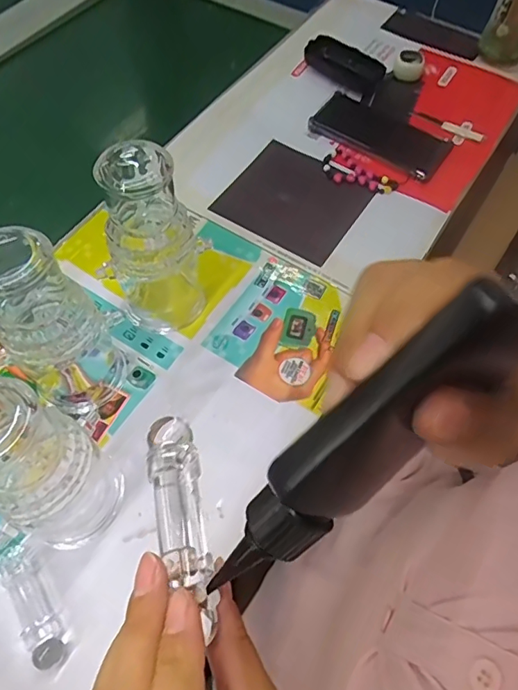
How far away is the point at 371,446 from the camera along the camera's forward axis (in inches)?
6.01

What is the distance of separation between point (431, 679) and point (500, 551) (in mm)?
70

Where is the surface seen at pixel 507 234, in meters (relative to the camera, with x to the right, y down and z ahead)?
(0.449, -0.200, 0.897)

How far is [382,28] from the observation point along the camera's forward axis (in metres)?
0.734

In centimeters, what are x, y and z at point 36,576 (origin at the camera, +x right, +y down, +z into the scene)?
(-16.7, 17.4, 37.3)

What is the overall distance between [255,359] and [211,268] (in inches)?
4.73

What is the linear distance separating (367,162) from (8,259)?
16.55 inches

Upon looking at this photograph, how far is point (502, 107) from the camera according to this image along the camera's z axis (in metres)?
0.673

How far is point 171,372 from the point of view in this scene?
1.522ft

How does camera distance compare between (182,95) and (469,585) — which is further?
(182,95)

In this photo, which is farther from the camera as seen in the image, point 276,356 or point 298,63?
point 298,63

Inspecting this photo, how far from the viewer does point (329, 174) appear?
1.920ft

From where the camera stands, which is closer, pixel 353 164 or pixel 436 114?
pixel 353 164

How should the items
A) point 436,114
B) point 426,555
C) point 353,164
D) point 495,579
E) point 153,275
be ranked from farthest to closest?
point 436,114, point 353,164, point 153,275, point 426,555, point 495,579

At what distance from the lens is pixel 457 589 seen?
257 mm

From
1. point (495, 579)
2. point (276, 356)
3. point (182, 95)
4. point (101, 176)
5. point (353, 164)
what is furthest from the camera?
point (182, 95)

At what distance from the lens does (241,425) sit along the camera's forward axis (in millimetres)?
436

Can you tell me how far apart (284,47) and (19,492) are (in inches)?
26.48

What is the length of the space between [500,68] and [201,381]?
2.004 feet

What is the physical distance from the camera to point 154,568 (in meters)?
0.184

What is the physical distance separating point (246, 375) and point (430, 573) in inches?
9.32

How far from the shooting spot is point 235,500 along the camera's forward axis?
407 millimetres

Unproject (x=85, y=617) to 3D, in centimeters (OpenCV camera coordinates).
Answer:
(-12.8, 20.1, 36.7)
